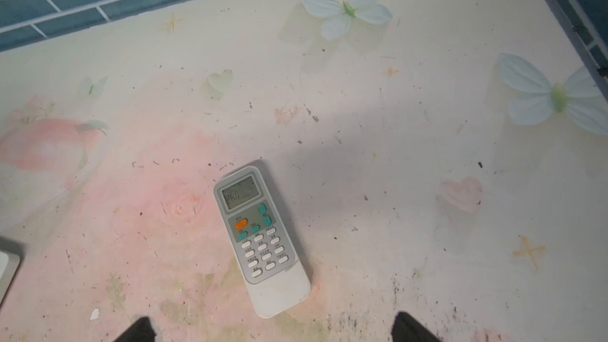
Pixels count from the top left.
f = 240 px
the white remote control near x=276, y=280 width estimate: 0.054 m
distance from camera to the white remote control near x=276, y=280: 0.223 m
